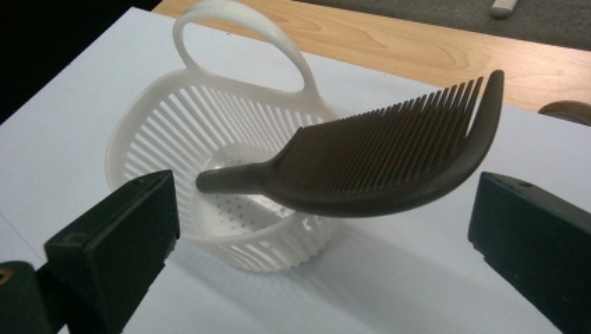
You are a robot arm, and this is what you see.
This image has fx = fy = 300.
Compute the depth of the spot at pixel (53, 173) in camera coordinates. 313 millimetres
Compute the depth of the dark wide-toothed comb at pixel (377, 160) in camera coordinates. 103 millimetres
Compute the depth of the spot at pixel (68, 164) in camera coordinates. 314 millimetres
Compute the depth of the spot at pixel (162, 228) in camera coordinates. 81 millimetres
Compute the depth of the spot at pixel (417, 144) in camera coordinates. 95 millimetres
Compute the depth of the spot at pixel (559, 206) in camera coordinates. 70 millimetres
